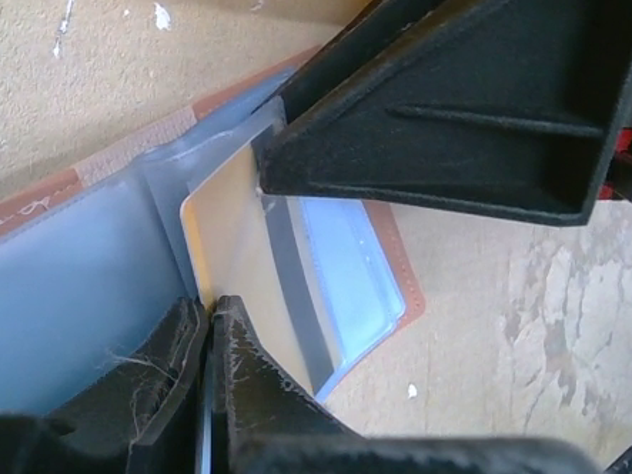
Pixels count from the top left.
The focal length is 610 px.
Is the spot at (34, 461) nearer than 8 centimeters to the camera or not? yes
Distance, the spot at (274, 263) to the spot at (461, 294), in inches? 4.7 inches
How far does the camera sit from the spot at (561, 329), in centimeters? 33.7 centimeters
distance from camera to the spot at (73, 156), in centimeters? 14.4 centimeters
